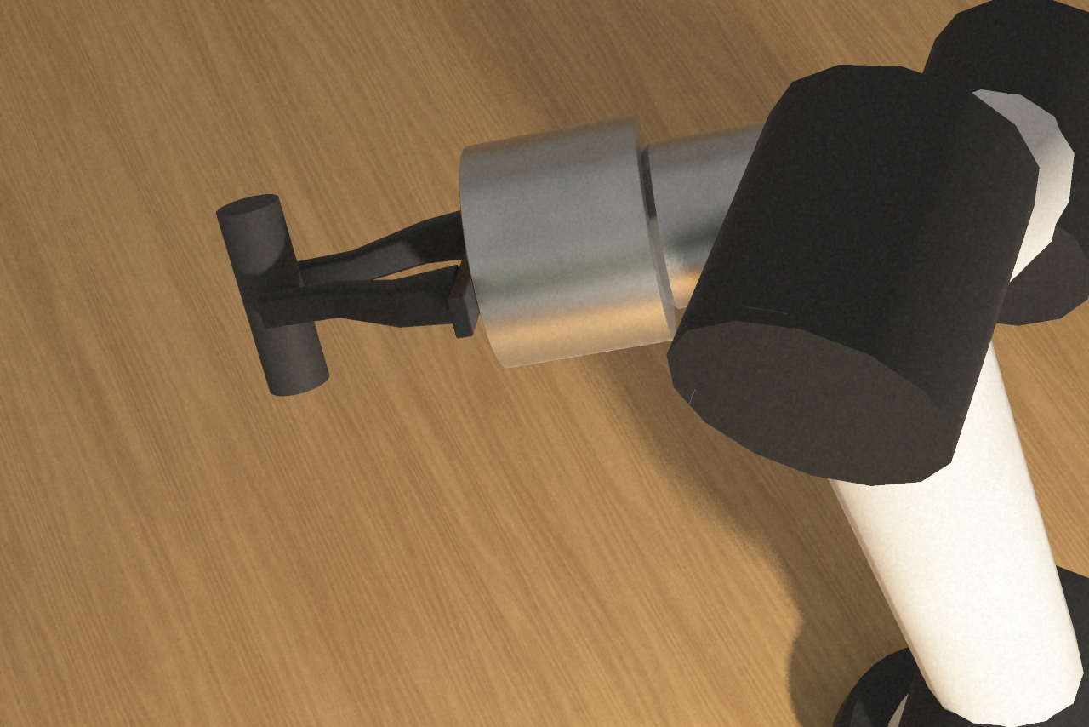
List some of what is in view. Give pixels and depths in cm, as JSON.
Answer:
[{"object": "cylinder", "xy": [269, 272], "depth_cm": 57.6}]

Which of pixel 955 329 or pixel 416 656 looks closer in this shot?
pixel 955 329

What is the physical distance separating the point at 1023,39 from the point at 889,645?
357 millimetres

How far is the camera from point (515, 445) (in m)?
0.830

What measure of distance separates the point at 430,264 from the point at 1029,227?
462 millimetres

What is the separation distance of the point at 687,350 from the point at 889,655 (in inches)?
15.50

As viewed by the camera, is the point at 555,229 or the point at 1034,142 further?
the point at 555,229

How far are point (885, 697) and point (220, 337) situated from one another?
1.295ft

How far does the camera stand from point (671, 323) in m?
0.569

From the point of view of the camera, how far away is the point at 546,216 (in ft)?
1.754

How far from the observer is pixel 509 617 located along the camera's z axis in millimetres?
789

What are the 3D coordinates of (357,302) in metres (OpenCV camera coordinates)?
(-0.066, -0.022, 0.557)

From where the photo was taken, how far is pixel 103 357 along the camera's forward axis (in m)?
0.849

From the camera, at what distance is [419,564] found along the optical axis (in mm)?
800

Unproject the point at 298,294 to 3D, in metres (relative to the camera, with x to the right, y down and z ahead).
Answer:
(-0.089, -0.025, 0.568)

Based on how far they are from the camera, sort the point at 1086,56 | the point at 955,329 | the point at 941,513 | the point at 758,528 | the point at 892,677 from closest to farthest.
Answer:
1. the point at 955,329
2. the point at 941,513
3. the point at 1086,56
4. the point at 892,677
5. the point at 758,528

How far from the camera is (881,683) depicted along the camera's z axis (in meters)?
0.741

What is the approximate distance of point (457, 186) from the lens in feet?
2.958
